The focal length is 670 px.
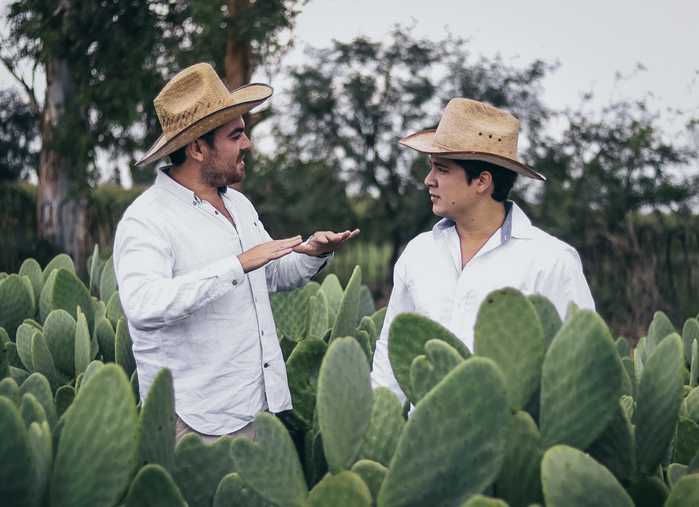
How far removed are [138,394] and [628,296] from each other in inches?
283

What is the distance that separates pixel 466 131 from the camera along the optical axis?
2328 millimetres

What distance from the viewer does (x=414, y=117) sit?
10477 millimetres

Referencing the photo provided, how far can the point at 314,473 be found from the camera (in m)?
1.92

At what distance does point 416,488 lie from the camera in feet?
3.36

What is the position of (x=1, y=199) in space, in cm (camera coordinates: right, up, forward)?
(-624, 96, 1210)

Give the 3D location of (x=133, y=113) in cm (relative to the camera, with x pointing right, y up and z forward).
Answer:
(-304, 198, 950)

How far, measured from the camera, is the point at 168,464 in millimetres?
1218

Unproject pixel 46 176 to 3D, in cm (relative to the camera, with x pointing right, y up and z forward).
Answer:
(-474, 121, 1054)

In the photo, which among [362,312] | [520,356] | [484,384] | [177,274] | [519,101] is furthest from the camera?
[519,101]

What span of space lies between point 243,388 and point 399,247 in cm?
898

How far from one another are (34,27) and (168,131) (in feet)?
28.8

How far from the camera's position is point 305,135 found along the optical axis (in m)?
10.6

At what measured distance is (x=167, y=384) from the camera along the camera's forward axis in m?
1.13

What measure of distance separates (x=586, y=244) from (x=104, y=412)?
331 inches

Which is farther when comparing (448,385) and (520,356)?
(520,356)

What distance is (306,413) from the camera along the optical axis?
7.70 ft

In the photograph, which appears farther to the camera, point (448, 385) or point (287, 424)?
point (287, 424)

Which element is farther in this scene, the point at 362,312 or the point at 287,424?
the point at 362,312

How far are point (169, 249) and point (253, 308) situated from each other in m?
0.36

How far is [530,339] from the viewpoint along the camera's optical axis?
1164 mm

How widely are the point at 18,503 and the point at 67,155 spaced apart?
1006cm

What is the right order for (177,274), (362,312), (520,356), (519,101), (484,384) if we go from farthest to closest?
(519,101) → (362,312) → (177,274) → (520,356) → (484,384)
